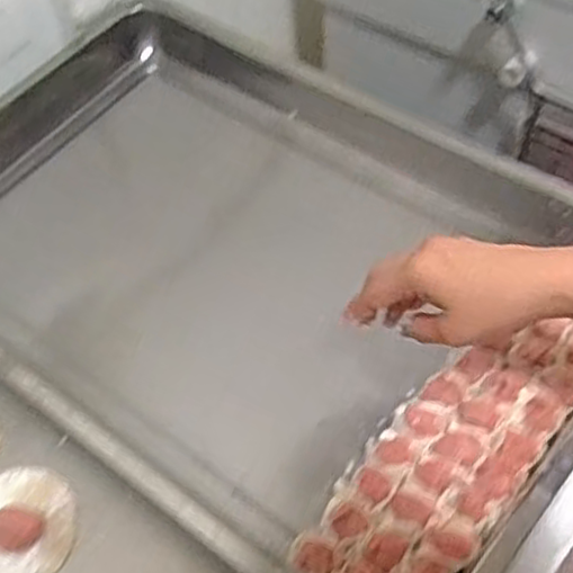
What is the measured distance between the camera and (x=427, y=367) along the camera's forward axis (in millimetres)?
587

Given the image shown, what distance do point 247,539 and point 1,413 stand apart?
0.23m

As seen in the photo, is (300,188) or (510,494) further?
(300,188)

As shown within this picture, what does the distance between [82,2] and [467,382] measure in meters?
0.52

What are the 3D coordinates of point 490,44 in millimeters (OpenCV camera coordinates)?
(199, -235, 803)

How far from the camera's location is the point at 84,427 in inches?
20.63

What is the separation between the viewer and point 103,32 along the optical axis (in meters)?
0.79

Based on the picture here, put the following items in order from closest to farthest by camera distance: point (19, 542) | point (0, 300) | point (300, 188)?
1. point (19, 542)
2. point (0, 300)
3. point (300, 188)

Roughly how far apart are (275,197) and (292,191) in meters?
0.02

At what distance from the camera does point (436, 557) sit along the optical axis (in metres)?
0.48

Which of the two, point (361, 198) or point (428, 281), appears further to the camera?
point (361, 198)

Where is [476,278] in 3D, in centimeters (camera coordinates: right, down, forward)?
(10.6, -0.4, 44.6)

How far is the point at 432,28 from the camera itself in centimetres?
87.0

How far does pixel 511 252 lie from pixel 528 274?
1.9cm

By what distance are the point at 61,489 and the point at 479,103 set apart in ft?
2.05

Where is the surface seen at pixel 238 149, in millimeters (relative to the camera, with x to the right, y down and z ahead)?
(-47, -130, 760)

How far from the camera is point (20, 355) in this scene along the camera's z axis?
596 millimetres

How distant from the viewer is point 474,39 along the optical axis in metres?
0.81

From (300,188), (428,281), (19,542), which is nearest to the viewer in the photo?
(428,281)

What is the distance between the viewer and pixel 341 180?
714 millimetres

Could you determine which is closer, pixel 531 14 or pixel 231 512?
pixel 231 512

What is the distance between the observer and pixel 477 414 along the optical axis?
0.53 metres

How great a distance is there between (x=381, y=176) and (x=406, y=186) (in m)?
0.03
